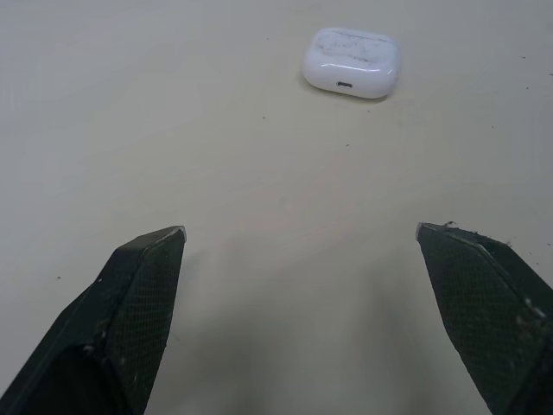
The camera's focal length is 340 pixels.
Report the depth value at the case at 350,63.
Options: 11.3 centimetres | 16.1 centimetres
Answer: 16.1 centimetres
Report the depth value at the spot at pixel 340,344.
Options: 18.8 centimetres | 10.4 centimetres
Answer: 10.4 centimetres
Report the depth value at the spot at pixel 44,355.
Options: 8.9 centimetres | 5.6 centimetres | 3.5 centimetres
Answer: 5.6 centimetres
